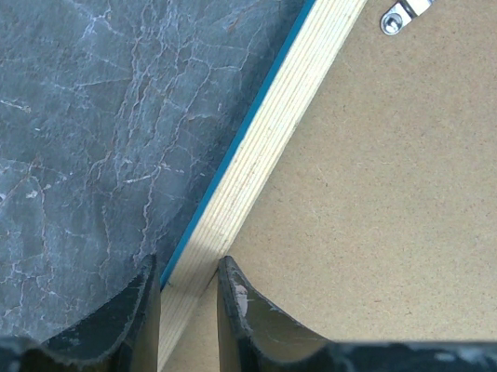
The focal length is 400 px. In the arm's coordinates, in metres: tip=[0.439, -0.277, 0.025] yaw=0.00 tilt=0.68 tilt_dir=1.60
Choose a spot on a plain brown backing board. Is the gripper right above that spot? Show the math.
Plain brown backing board: at (409, 241)
Going straight down, the gripper lands at: (189, 265)
Gap right in the image ≈ 0.083 m
Gap up in the image ≈ 0.007 m
Image right, in the arm's axes = (cos(yaw), sin(yaw)) = (cos(0.00), sin(0.00)) = (1.000, 0.000)
Image up, in the arm's axes = (-sin(yaw), cos(yaw)) = (0.000, 1.000)
Move = gap right × image right + gap up × image up = 0.083 × (1.000, 0.000) + 0.007 × (0.000, 1.000) = (0.083, 0.007) m
New position = tip + move = (0.439, -0.277) + (0.083, 0.007) = (0.522, -0.270) m
Distance to move = √(0.083² + 0.007²) = 0.083 m
Lined up (within 0.02 m)? 0.083 ≥ 0.02, so no
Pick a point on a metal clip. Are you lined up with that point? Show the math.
Metal clip: at (400, 20)
Going straight down, the gripper lands at: (189, 265)
Gap right in the image ≈ 0.071 m
Gap up in the image ≈ 0.084 m
Image right, in the arm's axes = (cos(yaw), sin(yaw)) = (cos(0.00), sin(0.00)) = (1.000, 0.000)
Image up, in the arm's axes = (-sin(yaw), cos(yaw)) = (0.000, 1.000)
Move = gap right × image right + gap up × image up = 0.071 × (1.000, 0.000) + 0.084 × (0.000, 1.000) = (0.071, 0.084) m
New position = tip + move = (0.439, -0.277) + (0.071, 0.084) = (0.510, -0.193) m
Distance to move = √(0.071² + 0.084²) = 0.110 m
Lined up (within 0.02 m)? 0.110 ≥ 0.02, so no
